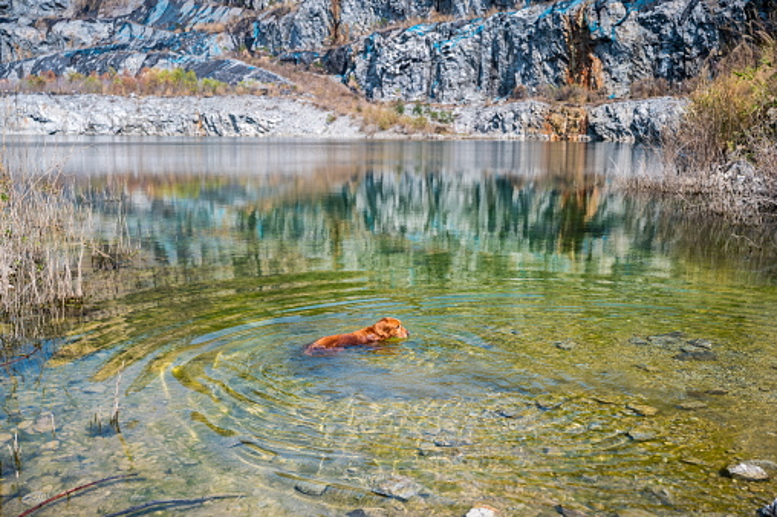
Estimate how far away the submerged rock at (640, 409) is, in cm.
466.8
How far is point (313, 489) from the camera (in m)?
3.658
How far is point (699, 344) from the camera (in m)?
6.262
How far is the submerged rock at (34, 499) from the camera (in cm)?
354.3
